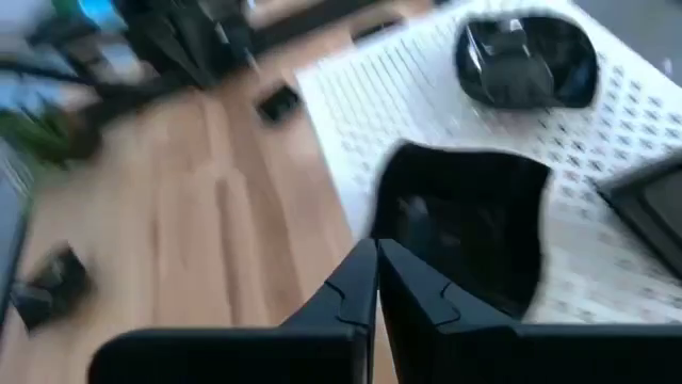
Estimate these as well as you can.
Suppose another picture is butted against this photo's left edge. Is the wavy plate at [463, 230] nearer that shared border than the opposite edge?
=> No.
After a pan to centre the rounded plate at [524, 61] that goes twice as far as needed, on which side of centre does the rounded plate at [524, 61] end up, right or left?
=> Left.
